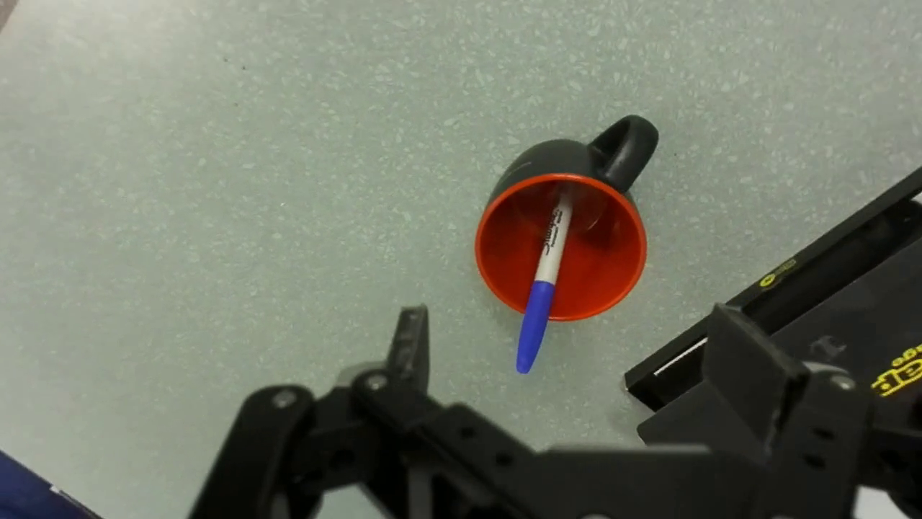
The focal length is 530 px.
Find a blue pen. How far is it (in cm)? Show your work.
Pixel: (555, 238)
Opposite edges: (521, 372), (569, 194)
Size in the image = √((569 - 521)² + (372 - 194)²) = 184 px
Actual size ≈ 10.8 cm
Depth = focal length × actual size / size in the image = 530 × 10.8 / 184 = 31.1 cm
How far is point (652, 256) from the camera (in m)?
0.368
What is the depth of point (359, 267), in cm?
41.4
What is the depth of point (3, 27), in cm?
35.9
